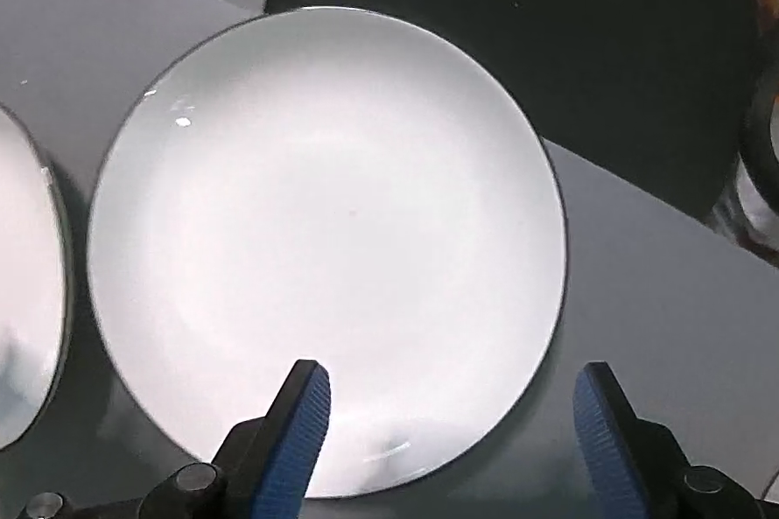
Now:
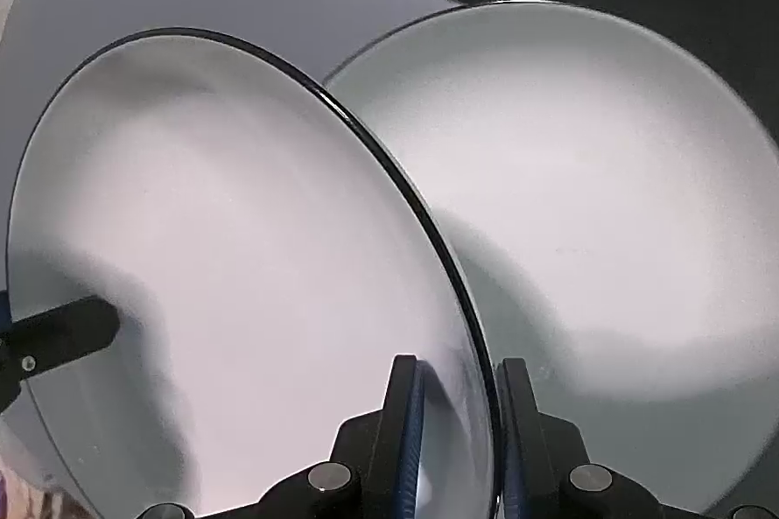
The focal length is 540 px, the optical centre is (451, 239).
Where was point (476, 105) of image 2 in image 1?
[287, 97]
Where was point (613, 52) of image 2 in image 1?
[397, 52]
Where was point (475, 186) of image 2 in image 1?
[282, 165]
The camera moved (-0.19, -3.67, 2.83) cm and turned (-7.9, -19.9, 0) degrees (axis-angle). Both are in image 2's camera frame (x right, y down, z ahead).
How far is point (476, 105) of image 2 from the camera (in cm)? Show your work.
Match in image 1: (287, 97)
Lens distortion: too large to triangulate
Estimated depth ≈ 15.2 cm
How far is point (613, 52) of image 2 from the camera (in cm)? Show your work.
Match in image 1: (397, 52)
Lens distortion: too large to triangulate
Estimated depth ≈ 12.7 cm
